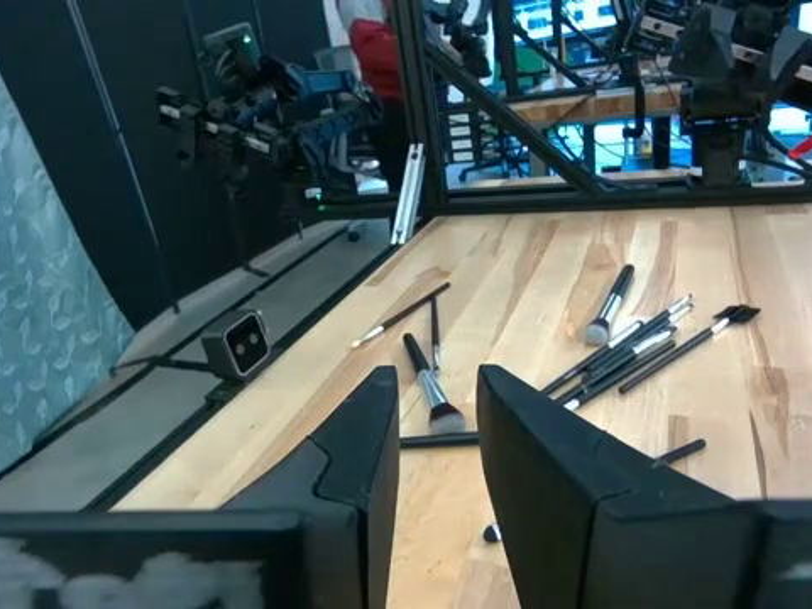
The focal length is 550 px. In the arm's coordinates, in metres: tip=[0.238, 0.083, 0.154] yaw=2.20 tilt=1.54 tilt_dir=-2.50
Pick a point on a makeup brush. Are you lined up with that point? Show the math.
Makeup brush: pixel (444, 416)
Where the gripper would land if lowered vertically: below the image
Gap right in the image ≈ -0.011 m
Gap up in the image ≈ 0.218 m
Image right, in the arm's axes = (cos(yaw), sin(yaw)) = (cos(2.20), sin(2.20)) = (-0.589, 0.808)
Image up, in the arm's axes = (-sin(yaw), cos(yaw)) = (-0.808, -0.589)
Move = gap right × image right + gap up × image up = -0.011 × (-0.589, 0.808) + 0.218 × (-0.808, -0.589) = (-0.170, -0.137) m
New position = tip + move = (0.238, 0.083) + (-0.170, -0.137) = (0.068, -0.054) m
Length of the move = √((-0.170)² + (-0.137)²) = 0.218 m
Lined up (within 0.02 m)? 0.218 ≥ 0.02, so no
